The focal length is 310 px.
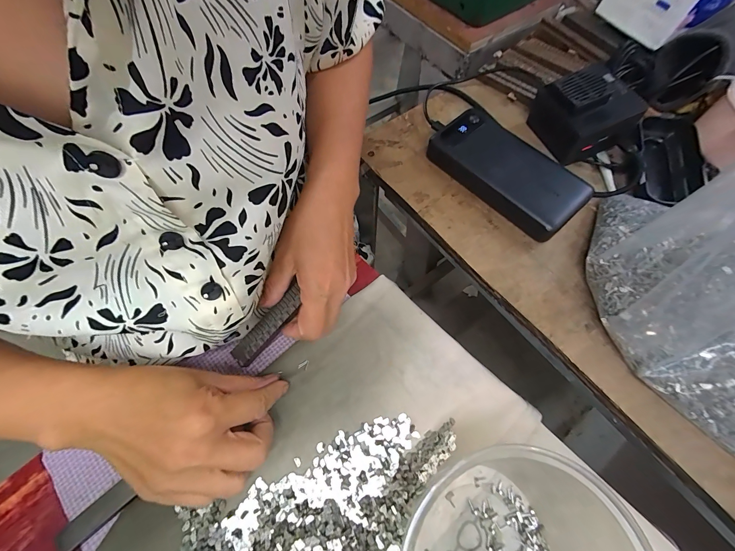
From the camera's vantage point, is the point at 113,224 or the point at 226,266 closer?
the point at 113,224

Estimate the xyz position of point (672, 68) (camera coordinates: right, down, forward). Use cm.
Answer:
(35.4, -24.1, 36.0)

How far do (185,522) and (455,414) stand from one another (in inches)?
8.67

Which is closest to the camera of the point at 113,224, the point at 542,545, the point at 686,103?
the point at 113,224

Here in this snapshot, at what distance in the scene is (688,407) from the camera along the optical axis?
0.231 meters

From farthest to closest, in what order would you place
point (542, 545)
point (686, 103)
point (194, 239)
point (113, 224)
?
point (686, 103) > point (542, 545) > point (194, 239) > point (113, 224)

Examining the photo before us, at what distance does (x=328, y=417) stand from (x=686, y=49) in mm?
559

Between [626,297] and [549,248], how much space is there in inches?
2.95

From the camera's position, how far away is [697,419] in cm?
22.9

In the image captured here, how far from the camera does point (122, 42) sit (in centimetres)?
12.5

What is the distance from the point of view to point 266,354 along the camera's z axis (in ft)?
0.925

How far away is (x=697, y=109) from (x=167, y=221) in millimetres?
538

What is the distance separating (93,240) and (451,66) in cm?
59.0

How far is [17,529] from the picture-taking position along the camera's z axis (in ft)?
0.772

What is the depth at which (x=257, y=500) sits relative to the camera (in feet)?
0.762

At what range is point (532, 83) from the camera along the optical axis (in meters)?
0.380

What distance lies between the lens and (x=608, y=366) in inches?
9.96

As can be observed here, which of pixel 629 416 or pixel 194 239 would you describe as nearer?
pixel 194 239

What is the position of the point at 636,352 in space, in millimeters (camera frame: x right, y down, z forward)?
(205, 59, 237)

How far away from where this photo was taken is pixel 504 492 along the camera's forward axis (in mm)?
244

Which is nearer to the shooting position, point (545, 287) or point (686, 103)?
point (545, 287)

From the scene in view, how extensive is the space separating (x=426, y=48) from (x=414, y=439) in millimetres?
633

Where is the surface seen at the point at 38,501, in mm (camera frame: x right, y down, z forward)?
(-258, 177, 243)
